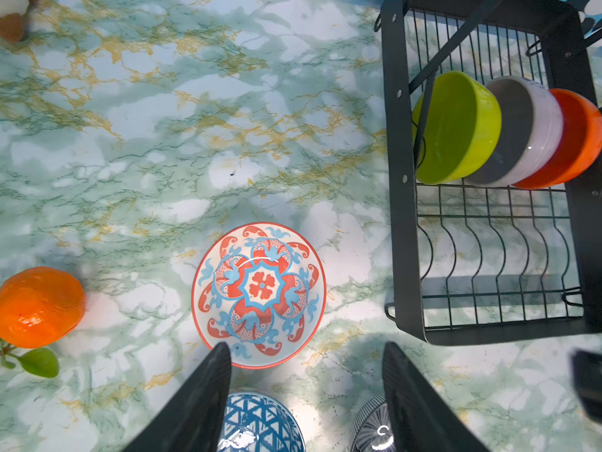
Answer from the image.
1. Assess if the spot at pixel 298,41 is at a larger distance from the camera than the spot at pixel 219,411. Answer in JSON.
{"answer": true}
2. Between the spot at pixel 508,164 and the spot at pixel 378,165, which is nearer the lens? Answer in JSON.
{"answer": "spot at pixel 508,164"}
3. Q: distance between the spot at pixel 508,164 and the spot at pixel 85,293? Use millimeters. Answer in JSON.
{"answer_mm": 457}
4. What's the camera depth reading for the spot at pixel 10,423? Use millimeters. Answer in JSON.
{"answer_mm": 241}
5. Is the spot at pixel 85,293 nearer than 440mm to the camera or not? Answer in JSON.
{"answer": true}
